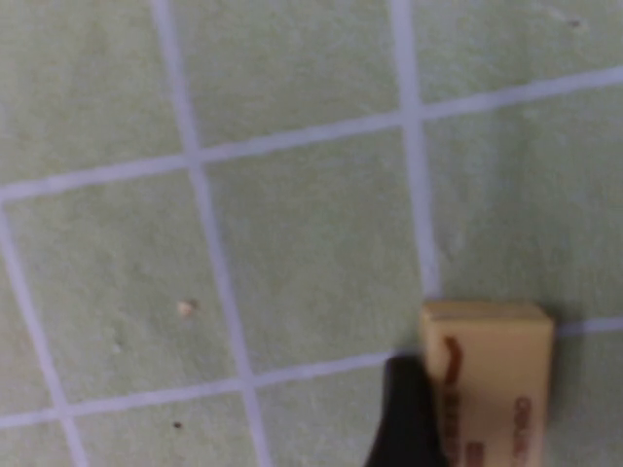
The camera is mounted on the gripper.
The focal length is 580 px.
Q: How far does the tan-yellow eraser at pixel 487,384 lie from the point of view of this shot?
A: 105 mm
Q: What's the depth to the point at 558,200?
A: 105 mm
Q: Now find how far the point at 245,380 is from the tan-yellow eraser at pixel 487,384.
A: 46 mm
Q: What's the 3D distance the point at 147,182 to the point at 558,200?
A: 73 mm
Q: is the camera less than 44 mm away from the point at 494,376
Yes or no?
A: no
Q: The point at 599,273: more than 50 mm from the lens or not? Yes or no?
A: yes
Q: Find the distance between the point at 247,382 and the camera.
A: 117 mm
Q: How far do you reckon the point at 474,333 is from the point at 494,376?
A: 9 mm
